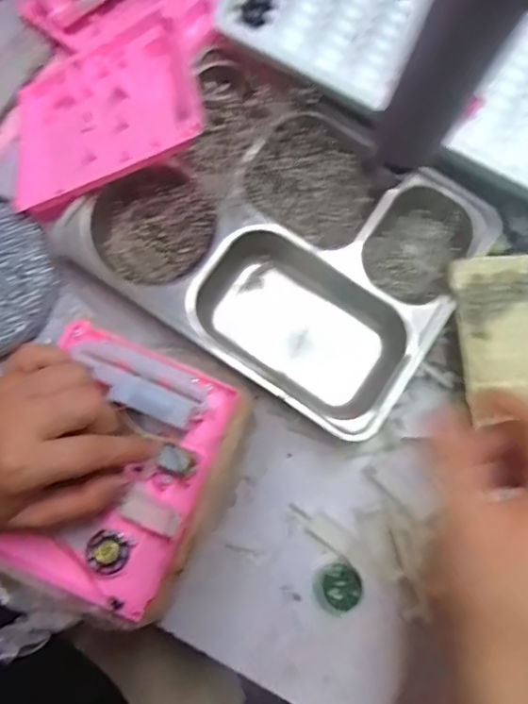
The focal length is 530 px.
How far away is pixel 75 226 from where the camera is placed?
1.334 feet

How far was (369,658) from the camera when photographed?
37.2 centimetres

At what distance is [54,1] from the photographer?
1.478 feet

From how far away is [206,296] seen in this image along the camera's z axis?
41.3 cm

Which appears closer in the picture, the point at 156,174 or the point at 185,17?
the point at 156,174

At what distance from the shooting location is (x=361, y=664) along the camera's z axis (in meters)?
0.37

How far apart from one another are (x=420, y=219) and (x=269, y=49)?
180 mm

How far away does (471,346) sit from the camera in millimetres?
384

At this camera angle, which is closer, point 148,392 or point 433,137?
point 433,137

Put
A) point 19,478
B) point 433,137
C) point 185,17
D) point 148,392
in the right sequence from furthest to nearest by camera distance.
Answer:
point 185,17, point 148,392, point 19,478, point 433,137

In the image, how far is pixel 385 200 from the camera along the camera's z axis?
417mm

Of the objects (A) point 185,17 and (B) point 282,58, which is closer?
(B) point 282,58

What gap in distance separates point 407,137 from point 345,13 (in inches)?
9.20

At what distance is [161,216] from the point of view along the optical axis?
1.361ft

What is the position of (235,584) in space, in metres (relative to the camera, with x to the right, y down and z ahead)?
(-0.021, 0.171, 0.387)

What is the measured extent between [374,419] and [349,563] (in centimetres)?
10.7

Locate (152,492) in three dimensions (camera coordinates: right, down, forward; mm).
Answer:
(-77, 96, 362)

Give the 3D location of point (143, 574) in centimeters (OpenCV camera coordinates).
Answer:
(-8.0, 14.7, 35.0)

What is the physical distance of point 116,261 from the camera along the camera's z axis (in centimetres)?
40.9

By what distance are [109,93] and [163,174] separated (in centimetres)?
7.5

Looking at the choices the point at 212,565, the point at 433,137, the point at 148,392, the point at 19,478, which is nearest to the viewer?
the point at 433,137

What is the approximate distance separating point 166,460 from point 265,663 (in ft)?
0.53

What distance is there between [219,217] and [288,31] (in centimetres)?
15.1
